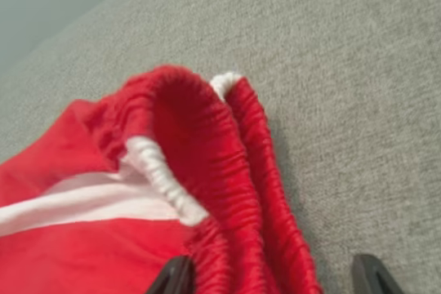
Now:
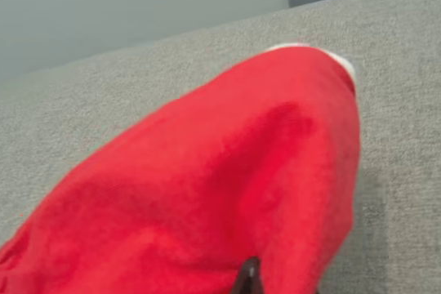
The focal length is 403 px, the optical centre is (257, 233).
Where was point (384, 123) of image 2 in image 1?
out of view
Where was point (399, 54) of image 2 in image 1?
out of view
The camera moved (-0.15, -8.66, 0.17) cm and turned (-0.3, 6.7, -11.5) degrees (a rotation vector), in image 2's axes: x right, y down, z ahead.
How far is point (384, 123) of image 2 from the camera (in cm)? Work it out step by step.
Match in image 1: out of view, so can't triangulate
Depth ≈ 16.9 cm
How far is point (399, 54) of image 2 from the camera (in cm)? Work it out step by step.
Match in image 1: out of view, so can't triangulate
Depth ≈ 19.1 cm
